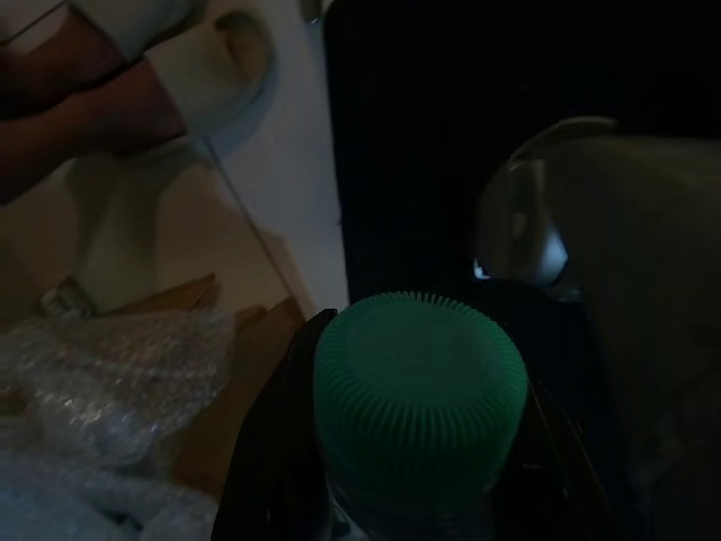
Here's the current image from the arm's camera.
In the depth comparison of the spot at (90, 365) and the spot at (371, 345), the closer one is the spot at (371, 345).
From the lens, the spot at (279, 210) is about 640 mm away.
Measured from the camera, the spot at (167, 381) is 369 mm away.
